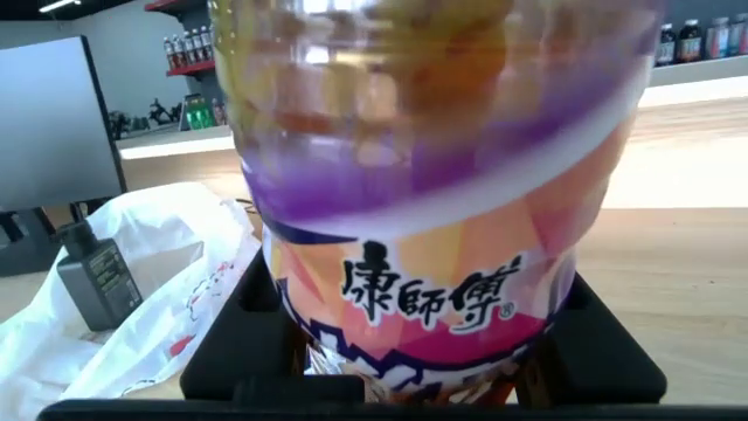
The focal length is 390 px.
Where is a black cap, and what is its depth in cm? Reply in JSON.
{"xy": [76, 237], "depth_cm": 46.0}
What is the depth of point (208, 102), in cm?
223.8
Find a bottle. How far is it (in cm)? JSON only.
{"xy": [91, 270], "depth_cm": 46.2}
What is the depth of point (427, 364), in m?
0.069
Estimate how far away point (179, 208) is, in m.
0.560
